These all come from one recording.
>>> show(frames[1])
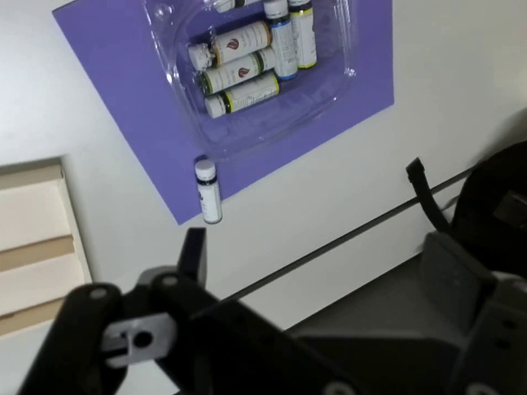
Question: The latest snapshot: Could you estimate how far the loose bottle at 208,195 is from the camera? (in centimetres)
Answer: 45.8 centimetres

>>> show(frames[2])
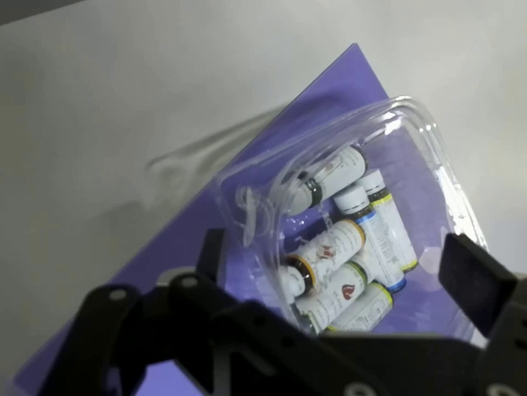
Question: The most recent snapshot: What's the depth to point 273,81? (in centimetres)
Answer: 28.0 centimetres

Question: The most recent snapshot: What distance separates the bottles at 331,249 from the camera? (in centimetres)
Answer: 24.6 centimetres

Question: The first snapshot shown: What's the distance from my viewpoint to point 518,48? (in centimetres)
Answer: 63.7 centimetres

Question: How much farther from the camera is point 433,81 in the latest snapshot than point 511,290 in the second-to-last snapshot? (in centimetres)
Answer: 30.9 centimetres

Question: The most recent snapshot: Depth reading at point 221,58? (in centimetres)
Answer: 25.5 centimetres

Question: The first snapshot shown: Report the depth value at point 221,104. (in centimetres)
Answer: 40.5 centimetres

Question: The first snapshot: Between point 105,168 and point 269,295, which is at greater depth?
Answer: point 269,295

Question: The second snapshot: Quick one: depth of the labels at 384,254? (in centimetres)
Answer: 27.4 centimetres

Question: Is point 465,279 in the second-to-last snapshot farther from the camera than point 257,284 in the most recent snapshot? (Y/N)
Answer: N

